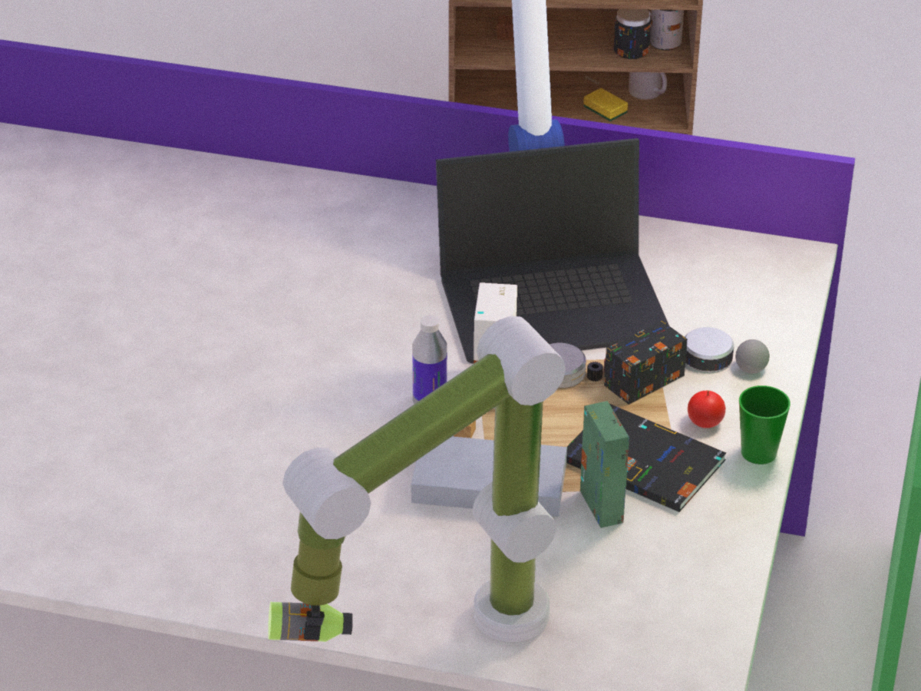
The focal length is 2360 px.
Guess how far the can at x=709, y=349 is from the lens.
(A) 3.9 metres (B) 1.9 metres
-> A
Let me know the depth of the gear at x=595, y=371.
(A) 1.9 metres (B) 2.7 metres (C) 3.9 metres (D) 5.6 metres
-> C
Less than 1.7 metres between the lens and the bottle at x=428, y=358?
(A) No (B) Yes
-> A
distance from the bottle at x=428, y=358 to the can at x=709, y=349?
(A) 0.9 metres (B) 0.5 metres
-> B
Where along the depth axis is pixel x=357, y=533, counting from the camera?
(A) 1.8 metres (B) 3.6 metres (C) 0.9 metres (D) 7.3 metres
-> B
At what distance from the camera does pixel x=553, y=285 appear?
(A) 8.7 metres (B) 1.9 metres (C) 18.5 metres (D) 4.1 metres
-> D
Pixel x=531, y=597 and pixel x=582, y=288: which one is nearer to the camera?
(A) pixel x=582, y=288 (B) pixel x=531, y=597
-> B
